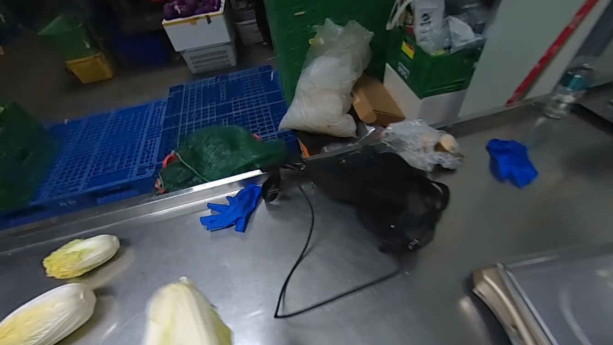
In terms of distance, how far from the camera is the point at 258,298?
548 mm

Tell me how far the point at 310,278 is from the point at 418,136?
19.05 inches

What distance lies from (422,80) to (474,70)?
0.612ft

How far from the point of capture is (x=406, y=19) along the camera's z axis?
110.3 cm

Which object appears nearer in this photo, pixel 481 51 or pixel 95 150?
pixel 481 51

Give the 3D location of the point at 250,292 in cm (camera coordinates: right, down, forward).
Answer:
(-11.6, 25.2, 55.5)

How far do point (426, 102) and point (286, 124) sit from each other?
0.672m

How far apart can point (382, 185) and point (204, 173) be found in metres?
0.944

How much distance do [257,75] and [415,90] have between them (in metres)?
1.350

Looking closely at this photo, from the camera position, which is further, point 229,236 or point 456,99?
point 456,99

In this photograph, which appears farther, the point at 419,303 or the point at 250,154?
the point at 250,154

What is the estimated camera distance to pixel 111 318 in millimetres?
545

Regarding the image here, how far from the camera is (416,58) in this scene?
1.113m

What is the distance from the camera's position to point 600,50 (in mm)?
646

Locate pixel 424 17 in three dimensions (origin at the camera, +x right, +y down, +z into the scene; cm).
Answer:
(45.1, -59.5, 101.6)

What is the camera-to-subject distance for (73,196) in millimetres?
1705

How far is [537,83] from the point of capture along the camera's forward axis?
2.606 ft

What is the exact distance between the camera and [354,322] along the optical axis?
0.515 meters

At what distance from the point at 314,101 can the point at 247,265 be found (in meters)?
0.885

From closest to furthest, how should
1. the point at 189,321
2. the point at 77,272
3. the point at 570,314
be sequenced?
the point at 189,321, the point at 570,314, the point at 77,272

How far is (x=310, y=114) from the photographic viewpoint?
4.257 feet

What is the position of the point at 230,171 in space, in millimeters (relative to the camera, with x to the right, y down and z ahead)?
(-341, -3, 1193)

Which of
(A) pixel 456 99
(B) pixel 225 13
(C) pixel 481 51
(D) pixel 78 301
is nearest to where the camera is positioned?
(D) pixel 78 301
